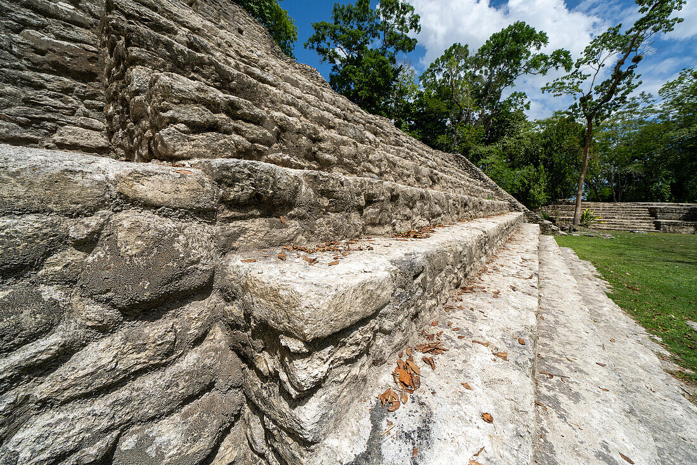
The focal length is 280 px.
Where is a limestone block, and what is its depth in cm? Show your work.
Pixel: (147, 261)
Edges: (83, 273), (211, 247)
Span in the image = sqrt((211 - 83)^2 + (273 - 247)^2) = 131 px
Physical span: about 42.2 cm
Depth = focal length * physical span / span in the image = 280 * 42.2 / 131 = 90.2 cm
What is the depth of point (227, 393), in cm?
106.9
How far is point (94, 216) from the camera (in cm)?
82.9
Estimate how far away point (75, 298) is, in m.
0.787
